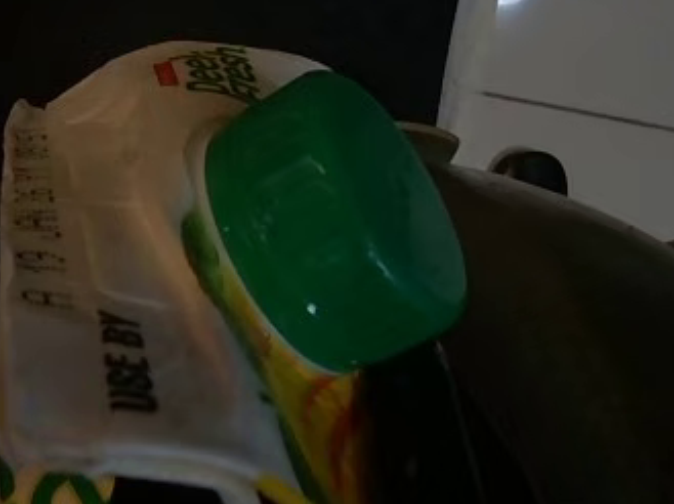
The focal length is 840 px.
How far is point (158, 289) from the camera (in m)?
0.07
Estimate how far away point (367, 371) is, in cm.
7.7
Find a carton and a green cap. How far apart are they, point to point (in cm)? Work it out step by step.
Carton: at (146, 351), depth ≈ 6.7 cm
Green cap: at (322, 224), depth ≈ 6.7 cm
Offset across the image ≈ 1.7 cm
Depth offset = 6.7 - 6.7 = 0.0 cm
Total distance = √(offset across the image² + depth offset²) = √(1.7² + 0.0²) = 1.7 cm
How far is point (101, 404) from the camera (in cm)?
6.4
